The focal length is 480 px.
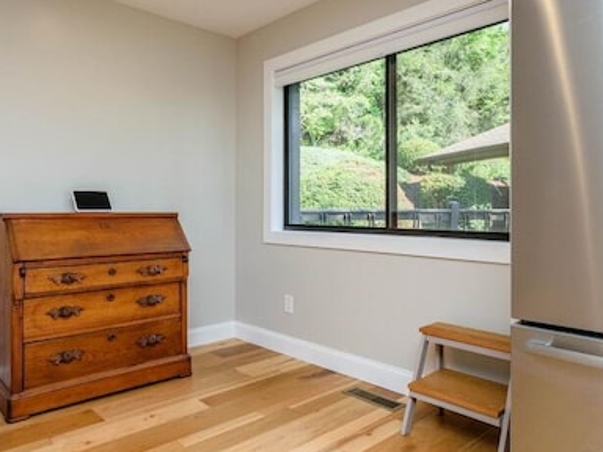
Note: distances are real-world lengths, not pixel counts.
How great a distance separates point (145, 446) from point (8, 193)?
1595 millimetres

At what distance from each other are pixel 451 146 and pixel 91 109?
2165 millimetres

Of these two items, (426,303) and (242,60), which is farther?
(242,60)

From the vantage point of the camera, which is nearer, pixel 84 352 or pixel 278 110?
pixel 84 352

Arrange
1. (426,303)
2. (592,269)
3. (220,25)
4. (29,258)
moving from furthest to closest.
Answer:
(220,25) > (426,303) > (29,258) > (592,269)

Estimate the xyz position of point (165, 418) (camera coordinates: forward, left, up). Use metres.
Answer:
(2.31, 0.67, -0.95)

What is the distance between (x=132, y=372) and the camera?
260 centimetres

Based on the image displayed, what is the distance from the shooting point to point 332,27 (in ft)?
10.0

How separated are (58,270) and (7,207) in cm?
59

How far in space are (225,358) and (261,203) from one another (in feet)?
3.75

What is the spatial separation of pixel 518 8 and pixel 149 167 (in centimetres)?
242

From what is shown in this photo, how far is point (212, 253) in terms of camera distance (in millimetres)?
3634

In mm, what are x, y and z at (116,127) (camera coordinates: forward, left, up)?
(3010, 1228, 651)

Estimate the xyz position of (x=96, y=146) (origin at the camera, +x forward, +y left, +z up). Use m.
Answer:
(2.91, 1.32, 0.51)

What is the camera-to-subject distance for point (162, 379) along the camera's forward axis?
275cm

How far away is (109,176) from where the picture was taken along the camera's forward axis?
2983 millimetres

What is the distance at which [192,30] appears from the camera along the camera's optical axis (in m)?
3.43

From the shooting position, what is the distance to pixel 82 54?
281cm

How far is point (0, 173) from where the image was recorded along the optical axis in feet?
8.19

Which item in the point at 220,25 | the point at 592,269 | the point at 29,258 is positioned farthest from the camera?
the point at 220,25

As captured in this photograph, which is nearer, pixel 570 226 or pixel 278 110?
pixel 570 226

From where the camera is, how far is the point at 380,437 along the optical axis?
2.25m

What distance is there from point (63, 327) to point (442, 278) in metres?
1.98
